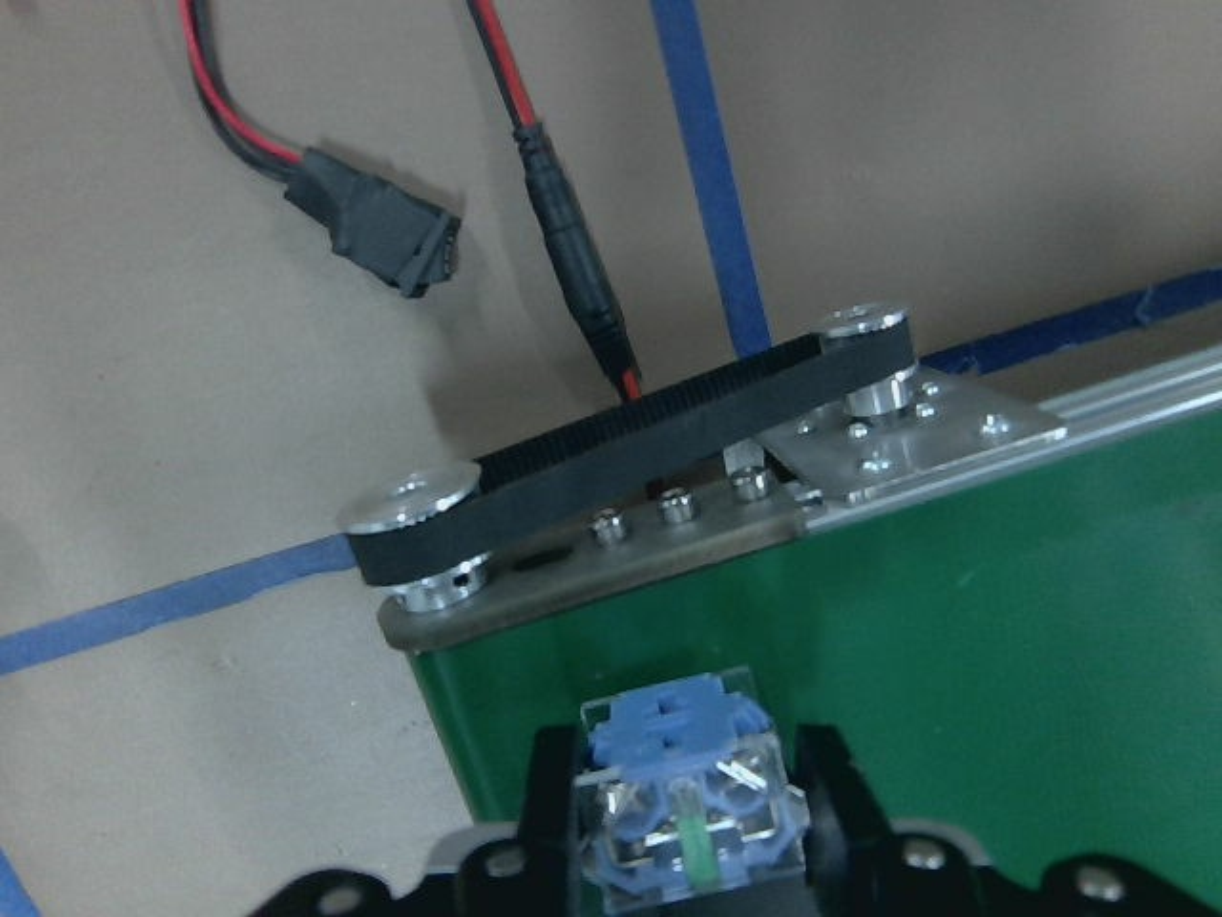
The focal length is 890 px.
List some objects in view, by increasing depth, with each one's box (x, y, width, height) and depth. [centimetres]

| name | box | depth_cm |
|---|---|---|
| green conveyor belt | [412, 413, 810, 491] | 18.2 |
| black cable connector | [284, 147, 176, 151] | 19.7 |
| black cable connector | [514, 124, 122, 271] | 21.3 |

